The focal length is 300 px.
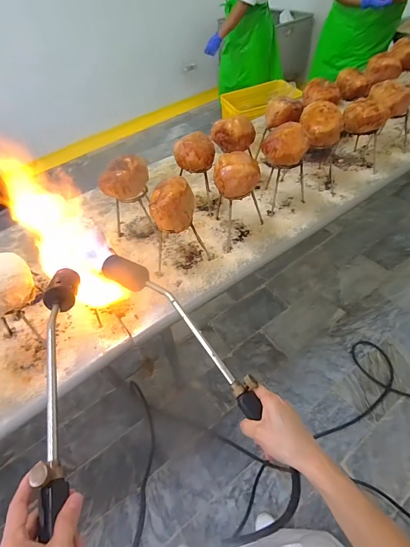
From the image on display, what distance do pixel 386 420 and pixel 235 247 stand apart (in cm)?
101.3

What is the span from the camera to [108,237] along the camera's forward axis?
3.260 feet

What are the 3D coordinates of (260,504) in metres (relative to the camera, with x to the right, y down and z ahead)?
(0.206, 0.854, 1.103)

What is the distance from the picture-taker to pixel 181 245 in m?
0.910

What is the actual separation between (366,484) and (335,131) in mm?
1193

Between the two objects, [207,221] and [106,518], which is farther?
[106,518]

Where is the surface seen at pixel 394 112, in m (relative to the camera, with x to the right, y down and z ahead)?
(0.658, -0.561, 1.038)

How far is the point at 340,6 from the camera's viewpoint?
1.827 metres

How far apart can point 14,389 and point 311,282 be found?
1566mm

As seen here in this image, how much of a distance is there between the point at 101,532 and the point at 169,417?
1.540 ft

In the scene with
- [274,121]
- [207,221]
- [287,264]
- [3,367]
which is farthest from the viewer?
[287,264]

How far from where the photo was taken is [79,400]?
1.484 m

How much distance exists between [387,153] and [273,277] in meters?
0.786

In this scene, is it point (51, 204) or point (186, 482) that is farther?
point (186, 482)

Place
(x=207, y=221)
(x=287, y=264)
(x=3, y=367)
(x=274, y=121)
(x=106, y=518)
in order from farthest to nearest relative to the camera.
(x=287, y=264), (x=106, y=518), (x=274, y=121), (x=207, y=221), (x=3, y=367)

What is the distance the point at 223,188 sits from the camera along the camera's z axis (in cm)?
77.3

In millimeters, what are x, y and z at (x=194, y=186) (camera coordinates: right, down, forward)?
(-42, -335, 1149)

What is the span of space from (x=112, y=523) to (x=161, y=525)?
235 millimetres

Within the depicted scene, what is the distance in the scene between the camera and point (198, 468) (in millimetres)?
1187

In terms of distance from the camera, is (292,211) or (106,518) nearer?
(292,211)

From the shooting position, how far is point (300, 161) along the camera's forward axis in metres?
0.856

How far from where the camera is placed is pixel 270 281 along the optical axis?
169.3 cm

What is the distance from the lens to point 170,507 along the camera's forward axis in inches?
43.95
